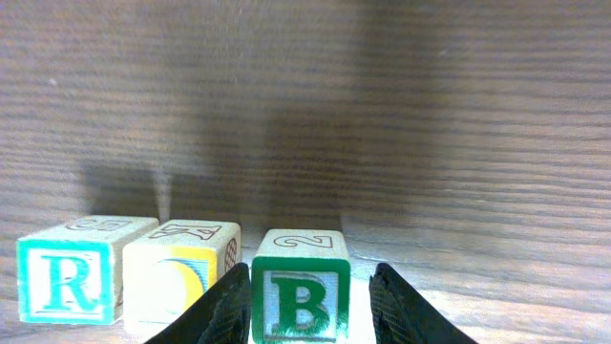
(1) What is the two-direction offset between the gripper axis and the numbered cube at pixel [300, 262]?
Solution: left by 0.001 m, up by 0.007 m
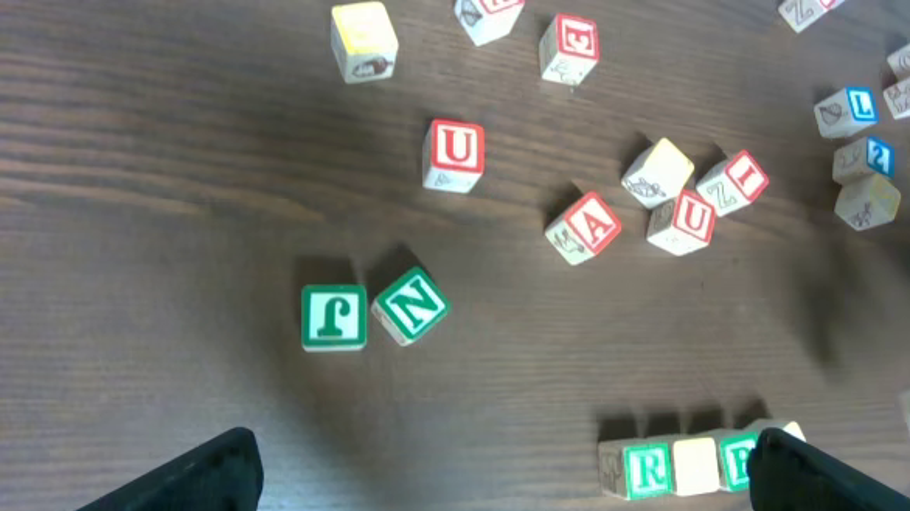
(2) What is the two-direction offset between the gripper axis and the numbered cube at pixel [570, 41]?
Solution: right by 0.046 m, up by 0.068 m
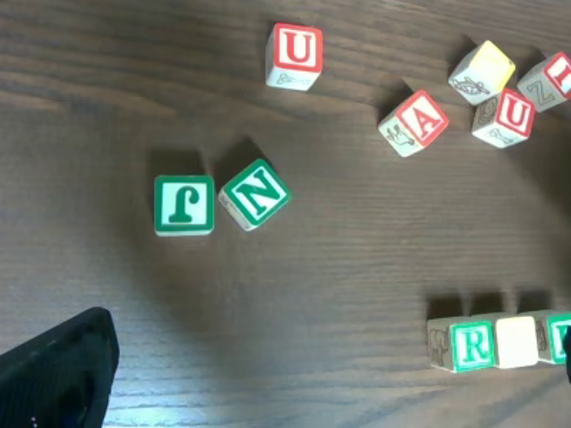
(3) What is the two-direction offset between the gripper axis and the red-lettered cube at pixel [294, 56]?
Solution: left by 0.026 m, up by 0.011 m
